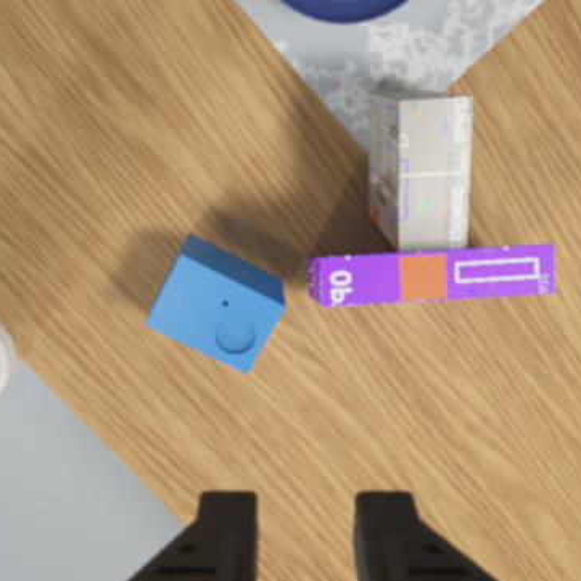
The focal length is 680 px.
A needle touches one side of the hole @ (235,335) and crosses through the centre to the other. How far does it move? 3.2 cm
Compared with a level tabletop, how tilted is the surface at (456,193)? 0°
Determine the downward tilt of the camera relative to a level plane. 72°
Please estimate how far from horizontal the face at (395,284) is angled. 16°
